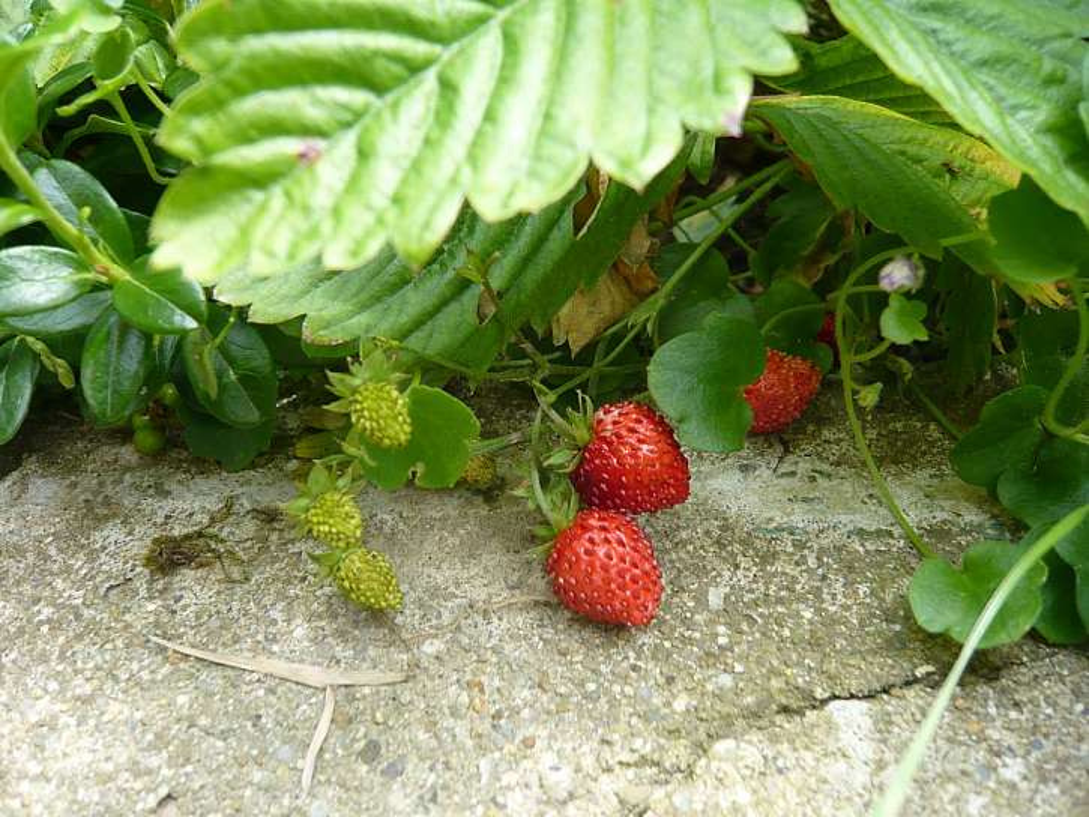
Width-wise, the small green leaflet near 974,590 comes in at 2 centimeters.
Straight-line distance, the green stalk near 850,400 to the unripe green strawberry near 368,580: 9 centimeters.
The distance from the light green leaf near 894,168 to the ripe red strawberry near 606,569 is 8 centimeters.
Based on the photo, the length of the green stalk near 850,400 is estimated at 5 centimeters.
